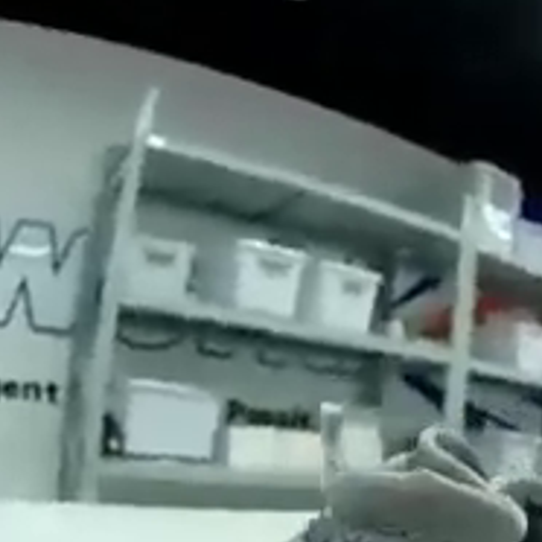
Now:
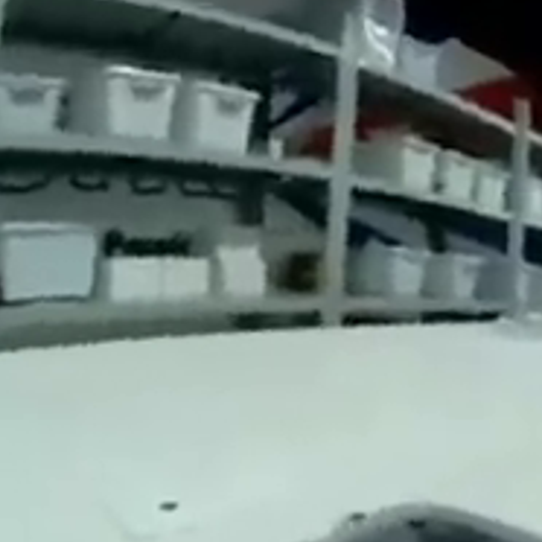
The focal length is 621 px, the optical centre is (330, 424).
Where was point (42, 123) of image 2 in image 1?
[173, 287]
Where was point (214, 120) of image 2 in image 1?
[338, 299]
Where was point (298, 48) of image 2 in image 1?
[420, 230]
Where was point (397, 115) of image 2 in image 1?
[515, 298]
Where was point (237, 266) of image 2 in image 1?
[355, 443]
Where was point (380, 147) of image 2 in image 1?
[497, 330]
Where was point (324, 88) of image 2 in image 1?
[445, 271]
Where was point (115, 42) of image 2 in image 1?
[246, 215]
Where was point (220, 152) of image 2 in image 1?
[342, 331]
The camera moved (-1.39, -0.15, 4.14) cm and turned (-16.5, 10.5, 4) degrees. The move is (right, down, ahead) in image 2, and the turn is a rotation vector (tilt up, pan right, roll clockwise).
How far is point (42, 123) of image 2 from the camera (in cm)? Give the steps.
Same point in image 1: (173, 287)
Lens distortion: too large to triangulate
Depth by eye ~ 173.4 cm
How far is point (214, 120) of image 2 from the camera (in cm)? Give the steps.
Same point in image 1: (338, 299)
Lens distortion: too large to triangulate
Depth by eye ~ 199.2 cm
